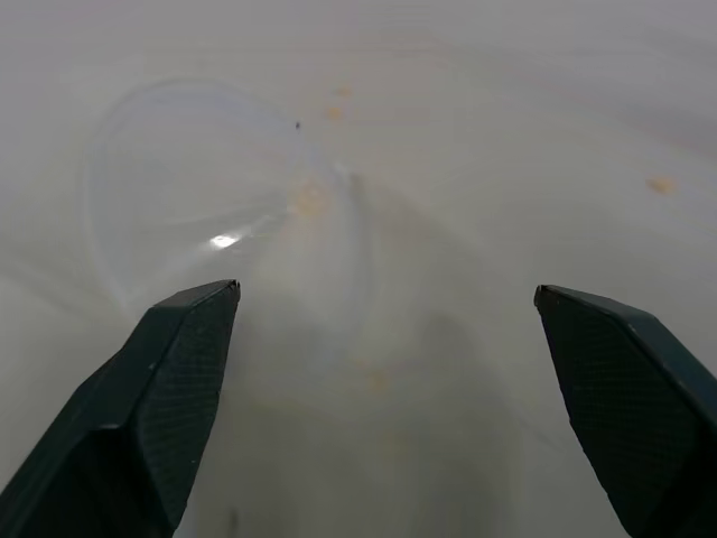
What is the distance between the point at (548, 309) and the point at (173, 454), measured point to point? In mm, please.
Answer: 80
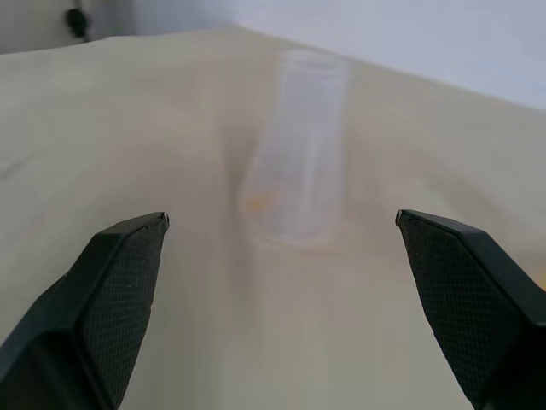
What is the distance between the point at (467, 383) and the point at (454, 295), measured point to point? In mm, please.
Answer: 18
